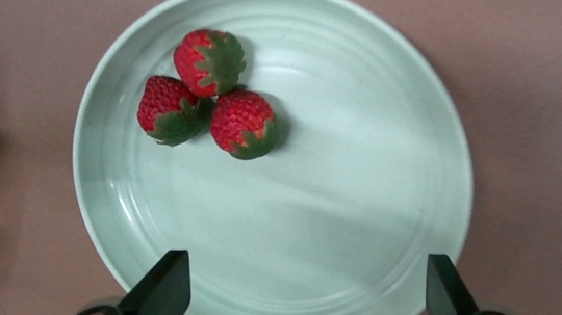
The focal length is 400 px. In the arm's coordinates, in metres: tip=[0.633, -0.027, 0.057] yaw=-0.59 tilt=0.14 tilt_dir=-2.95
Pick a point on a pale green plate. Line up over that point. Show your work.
Pale green plate: at (341, 182)
Spot straight below the gripper: (325, 218)
Gap right in the image ≈ 0.010 m
Gap up in the image ≈ 0.021 m
Image right, in the arm's axes = (cos(yaw), sin(yaw)) = (cos(-0.59), sin(-0.59)) = (0.831, -0.556)
Image up, in the arm's axes = (-sin(yaw), cos(yaw)) = (0.556, 0.831)
Move = gap right · image right + gap up · image up = 0.010 · (0.831, -0.556) + 0.021 · (0.556, 0.831) = (0.020, 0.012) m
Target = tip + move = (0.633, -0.027) + (0.020, 0.012) = (0.653, -0.015) m
Distance to move = √(0.020² + 0.012²) = 0.023 m
Lined up to begin with (within 0.02 m)? 0.023 ≥ 0.02, so no
